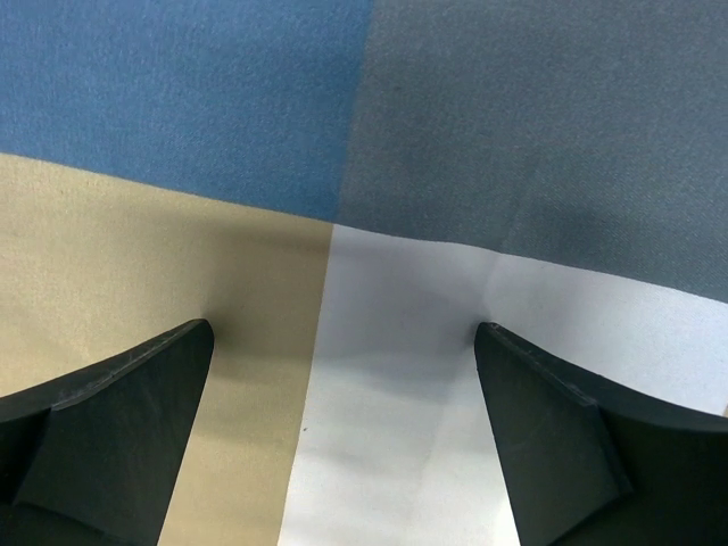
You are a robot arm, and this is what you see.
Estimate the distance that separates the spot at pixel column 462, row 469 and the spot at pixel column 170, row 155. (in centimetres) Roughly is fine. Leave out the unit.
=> 14
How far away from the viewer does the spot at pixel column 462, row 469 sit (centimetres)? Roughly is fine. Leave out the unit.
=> 16
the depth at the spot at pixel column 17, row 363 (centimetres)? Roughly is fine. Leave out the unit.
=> 16
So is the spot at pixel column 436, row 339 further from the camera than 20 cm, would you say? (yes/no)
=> no
